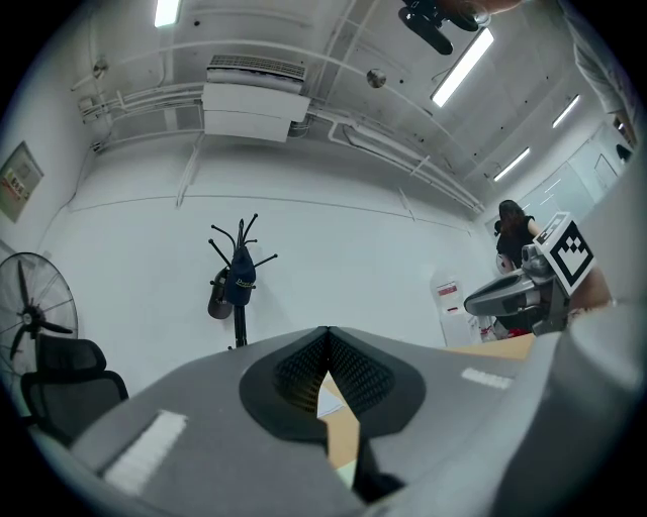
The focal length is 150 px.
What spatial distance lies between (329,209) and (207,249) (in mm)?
1028

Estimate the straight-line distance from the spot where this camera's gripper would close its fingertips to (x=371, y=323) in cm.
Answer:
106.8

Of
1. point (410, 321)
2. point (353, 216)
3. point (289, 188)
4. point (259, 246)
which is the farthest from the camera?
point (353, 216)

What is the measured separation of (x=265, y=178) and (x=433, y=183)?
2.508m

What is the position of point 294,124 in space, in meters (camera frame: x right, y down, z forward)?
(-0.316, -1.326, 1.256)

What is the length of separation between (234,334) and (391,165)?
10.938 feet

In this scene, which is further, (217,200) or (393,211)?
(393,211)

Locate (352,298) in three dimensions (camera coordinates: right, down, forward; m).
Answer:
(0.190, 0.314, 1.063)

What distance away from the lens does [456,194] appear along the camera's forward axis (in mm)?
2342

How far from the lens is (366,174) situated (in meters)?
1.976

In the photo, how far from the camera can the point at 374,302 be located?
3.644 ft

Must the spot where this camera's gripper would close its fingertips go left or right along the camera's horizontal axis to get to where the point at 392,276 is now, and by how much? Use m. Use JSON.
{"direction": "right", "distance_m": 0.592}

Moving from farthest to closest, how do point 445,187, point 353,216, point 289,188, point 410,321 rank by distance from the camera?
point 445,187, point 353,216, point 289,188, point 410,321

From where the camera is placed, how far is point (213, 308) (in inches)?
26.21

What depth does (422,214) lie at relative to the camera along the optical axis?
6.798 ft

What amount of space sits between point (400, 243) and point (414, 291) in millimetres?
522

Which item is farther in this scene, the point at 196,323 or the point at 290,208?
the point at 290,208

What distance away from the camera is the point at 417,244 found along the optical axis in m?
1.656

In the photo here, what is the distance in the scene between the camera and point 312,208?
4.288ft

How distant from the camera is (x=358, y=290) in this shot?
110.8cm

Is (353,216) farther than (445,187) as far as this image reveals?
No

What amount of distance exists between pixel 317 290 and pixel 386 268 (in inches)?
26.89

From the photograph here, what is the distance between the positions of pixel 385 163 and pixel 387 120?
773mm

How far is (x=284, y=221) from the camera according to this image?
1.142 meters

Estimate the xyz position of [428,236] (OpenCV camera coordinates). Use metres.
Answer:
(1.400, -0.248, 1.856)

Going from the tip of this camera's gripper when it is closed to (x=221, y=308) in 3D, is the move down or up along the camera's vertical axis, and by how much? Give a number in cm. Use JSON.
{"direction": "down", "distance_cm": 23.6}

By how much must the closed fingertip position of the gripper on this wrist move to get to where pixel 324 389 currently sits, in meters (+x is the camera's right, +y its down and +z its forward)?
(-0.017, 0.637, 0.521)
